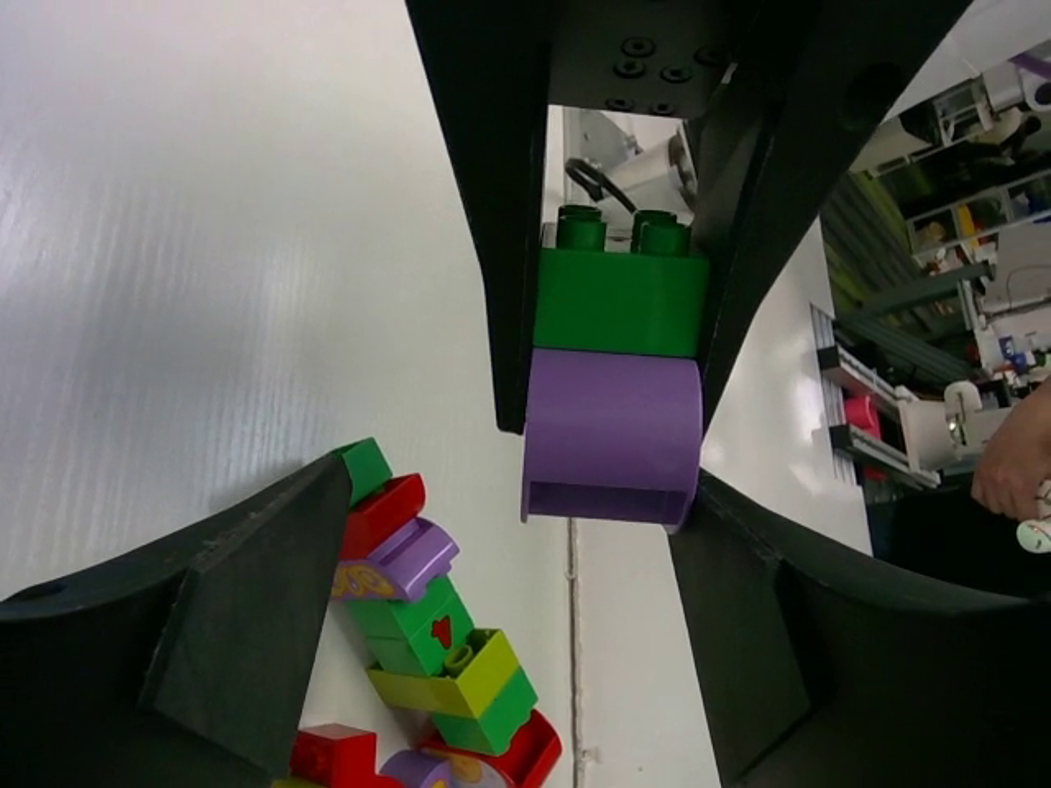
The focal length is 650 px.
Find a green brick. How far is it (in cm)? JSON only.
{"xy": [486, 734], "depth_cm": 25.4}
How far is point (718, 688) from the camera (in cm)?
11.0
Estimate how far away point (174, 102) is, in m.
0.28
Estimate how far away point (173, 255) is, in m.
0.27
